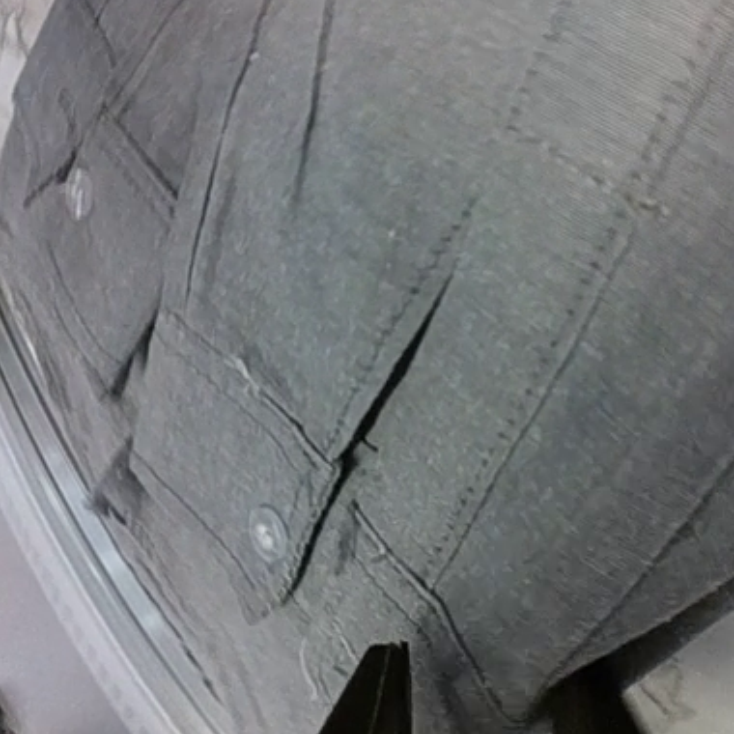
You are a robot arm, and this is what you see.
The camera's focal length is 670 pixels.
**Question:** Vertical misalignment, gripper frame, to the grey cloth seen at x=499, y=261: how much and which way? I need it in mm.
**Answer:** 57 mm up

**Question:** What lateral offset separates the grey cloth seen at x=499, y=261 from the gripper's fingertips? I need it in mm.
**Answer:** 5 mm to the right

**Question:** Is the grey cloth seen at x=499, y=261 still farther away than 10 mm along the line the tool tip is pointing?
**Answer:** yes

